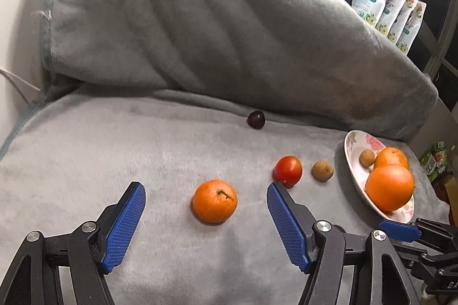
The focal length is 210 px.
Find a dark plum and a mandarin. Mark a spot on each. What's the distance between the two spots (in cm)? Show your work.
Dark plum: at (256, 119), depth ~ 26.9 cm
Mandarin: at (215, 201), depth ~ 15.7 cm
Gap across the image ~ 9.1 cm
Depth gap = 26.9 - 15.7 = 11.2 cm
Distance = sqrt(gap across the image**2 + depth gap**2) = sqrt(9.1**2 + 11.2**2) = 14.4 cm
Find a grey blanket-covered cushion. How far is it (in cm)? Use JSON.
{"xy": [210, 23], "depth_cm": 20.6}
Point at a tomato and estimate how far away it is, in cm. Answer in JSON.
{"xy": [287, 171], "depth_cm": 20.5}
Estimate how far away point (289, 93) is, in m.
0.269
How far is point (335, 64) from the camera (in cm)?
23.4
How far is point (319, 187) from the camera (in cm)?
22.3
